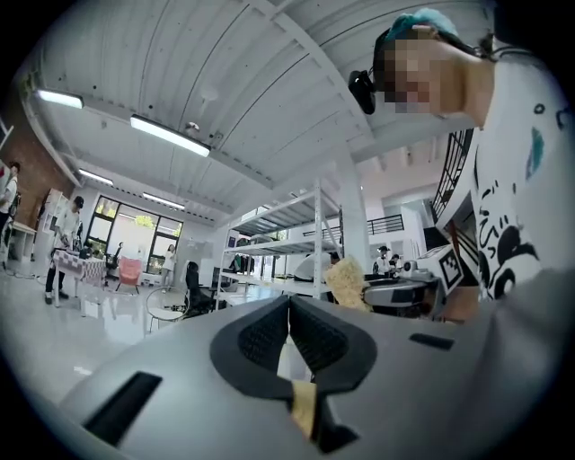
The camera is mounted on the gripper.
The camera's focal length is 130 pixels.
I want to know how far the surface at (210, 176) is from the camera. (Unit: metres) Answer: 2.63 m
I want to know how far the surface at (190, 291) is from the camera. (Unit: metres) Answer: 1.96 m
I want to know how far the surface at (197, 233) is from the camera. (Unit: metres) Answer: 4.55 m
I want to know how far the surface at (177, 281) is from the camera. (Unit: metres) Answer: 3.67 m
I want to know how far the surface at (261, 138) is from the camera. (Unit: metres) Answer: 1.78 m
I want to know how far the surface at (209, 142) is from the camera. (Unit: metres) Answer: 1.78 m
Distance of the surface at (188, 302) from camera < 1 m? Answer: nope
